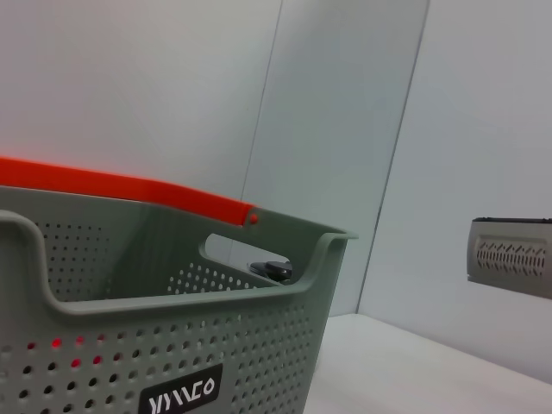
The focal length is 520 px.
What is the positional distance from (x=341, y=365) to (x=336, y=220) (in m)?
0.26

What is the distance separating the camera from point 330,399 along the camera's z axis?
0.58 m

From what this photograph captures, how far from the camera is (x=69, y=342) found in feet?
0.73

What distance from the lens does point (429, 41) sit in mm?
944

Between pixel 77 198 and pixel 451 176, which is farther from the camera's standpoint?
pixel 451 176

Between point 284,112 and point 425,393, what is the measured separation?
1.317ft

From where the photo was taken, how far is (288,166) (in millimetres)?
737

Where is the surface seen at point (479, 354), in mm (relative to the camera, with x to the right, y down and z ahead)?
(346, 238, 878)

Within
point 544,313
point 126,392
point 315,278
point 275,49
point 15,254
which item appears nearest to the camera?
point 15,254

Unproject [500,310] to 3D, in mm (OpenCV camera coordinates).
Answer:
(374, 164, 862)

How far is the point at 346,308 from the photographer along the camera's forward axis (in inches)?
38.09

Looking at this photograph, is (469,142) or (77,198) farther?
(469,142)

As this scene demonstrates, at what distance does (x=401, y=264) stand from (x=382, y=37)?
0.40m

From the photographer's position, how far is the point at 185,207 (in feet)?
1.76

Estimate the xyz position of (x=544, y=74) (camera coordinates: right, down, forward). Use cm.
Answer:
(43.3, -21.6, 83.9)

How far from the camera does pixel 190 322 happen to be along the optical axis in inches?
10.72

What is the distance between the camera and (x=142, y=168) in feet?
1.81

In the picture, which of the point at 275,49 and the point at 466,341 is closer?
the point at 275,49

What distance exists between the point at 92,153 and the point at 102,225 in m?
0.07

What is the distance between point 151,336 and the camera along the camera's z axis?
0.25 metres

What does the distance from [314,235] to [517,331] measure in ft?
1.85

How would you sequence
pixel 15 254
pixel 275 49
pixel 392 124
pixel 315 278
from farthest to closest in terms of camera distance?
1. pixel 392 124
2. pixel 275 49
3. pixel 315 278
4. pixel 15 254

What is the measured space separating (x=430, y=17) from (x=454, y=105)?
169mm
